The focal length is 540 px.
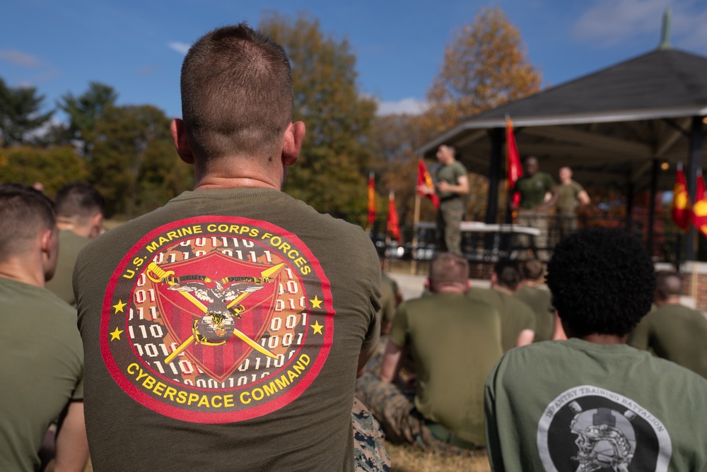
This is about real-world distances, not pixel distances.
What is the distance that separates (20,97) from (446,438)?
3206 inches

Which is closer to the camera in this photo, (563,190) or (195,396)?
(195,396)

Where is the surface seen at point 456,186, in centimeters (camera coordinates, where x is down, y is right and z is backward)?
(-86, 177, -930)

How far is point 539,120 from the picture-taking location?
1274cm

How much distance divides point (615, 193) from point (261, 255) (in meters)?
28.0

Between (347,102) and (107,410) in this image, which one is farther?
(347,102)

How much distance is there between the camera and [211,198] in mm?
1541

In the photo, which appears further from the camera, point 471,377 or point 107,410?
point 471,377

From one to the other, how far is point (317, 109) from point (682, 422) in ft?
90.2

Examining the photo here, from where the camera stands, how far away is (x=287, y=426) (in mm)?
1333

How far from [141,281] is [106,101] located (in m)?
79.6

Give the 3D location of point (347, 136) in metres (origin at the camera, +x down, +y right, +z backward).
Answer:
(-5.27, -0.32, -28.52)

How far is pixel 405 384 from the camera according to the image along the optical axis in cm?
483

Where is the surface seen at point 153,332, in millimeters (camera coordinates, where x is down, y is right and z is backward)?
(238, -495, -1337)

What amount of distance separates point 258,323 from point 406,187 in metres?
33.6

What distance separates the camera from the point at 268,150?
1.64 m

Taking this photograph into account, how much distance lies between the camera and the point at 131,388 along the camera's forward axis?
1317 millimetres

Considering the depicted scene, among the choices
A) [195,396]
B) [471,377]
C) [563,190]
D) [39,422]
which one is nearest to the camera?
[195,396]

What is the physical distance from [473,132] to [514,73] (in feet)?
34.2

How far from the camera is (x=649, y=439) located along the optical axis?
1785 millimetres

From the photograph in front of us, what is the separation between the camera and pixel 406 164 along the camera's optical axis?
36.3 metres

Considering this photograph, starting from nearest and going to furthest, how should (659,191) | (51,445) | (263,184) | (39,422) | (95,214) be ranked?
(263,184)
(39,422)
(51,445)
(95,214)
(659,191)

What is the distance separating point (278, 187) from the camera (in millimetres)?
1675
